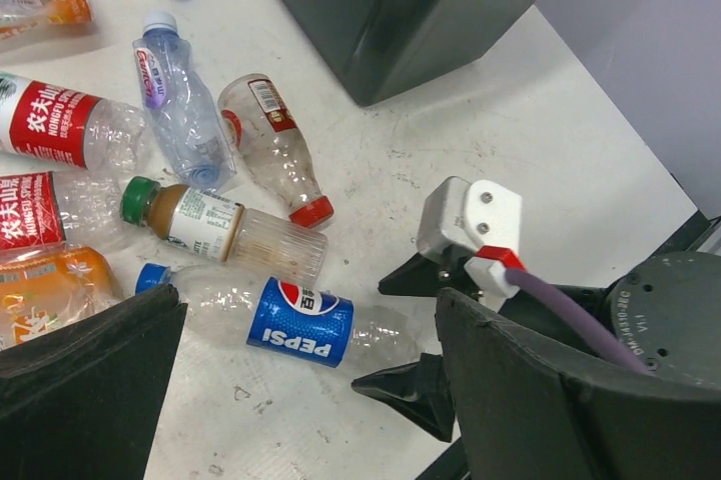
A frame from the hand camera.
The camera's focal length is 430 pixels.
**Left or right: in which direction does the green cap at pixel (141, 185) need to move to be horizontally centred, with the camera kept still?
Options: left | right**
right

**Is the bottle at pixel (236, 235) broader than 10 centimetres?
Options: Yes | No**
No

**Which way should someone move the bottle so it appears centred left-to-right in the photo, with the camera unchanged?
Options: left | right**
right

